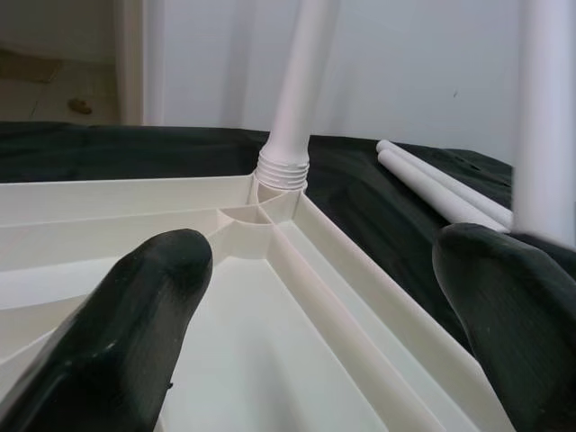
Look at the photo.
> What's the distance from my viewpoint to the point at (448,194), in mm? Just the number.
423
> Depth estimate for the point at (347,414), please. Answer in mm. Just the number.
175
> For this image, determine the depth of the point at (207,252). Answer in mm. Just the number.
92
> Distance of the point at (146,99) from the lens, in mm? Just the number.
517
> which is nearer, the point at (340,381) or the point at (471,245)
point at (471,245)
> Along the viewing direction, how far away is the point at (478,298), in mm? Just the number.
79
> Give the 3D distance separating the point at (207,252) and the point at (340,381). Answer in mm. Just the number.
134
